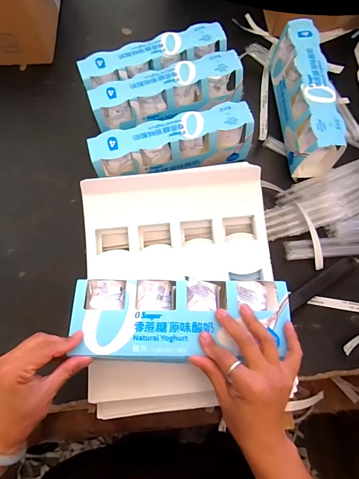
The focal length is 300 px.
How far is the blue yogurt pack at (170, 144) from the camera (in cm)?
51.7
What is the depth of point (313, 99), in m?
0.51
